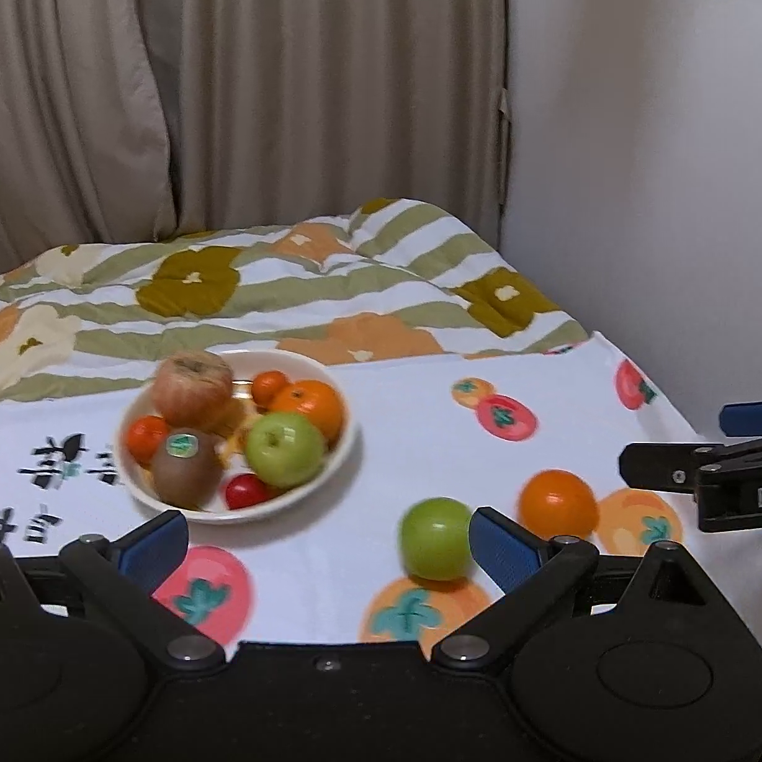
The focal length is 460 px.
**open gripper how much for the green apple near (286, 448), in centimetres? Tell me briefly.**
To grasp the green apple near (286, 448), the gripper must open about 5.2 cm.

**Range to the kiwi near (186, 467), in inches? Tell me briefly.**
The range from the camera to the kiwi near (186, 467) is 12.3 in.

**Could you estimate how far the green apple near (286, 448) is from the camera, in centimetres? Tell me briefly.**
The green apple near (286, 448) appears at a camera distance of 29.4 cm.

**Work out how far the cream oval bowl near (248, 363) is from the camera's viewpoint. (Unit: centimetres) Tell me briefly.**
The range from the camera to the cream oval bowl near (248, 363) is 43.1 cm.

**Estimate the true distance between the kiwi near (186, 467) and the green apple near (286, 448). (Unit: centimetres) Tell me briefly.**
Between the kiwi near (186, 467) and the green apple near (286, 448), the distance is 7.7 cm.

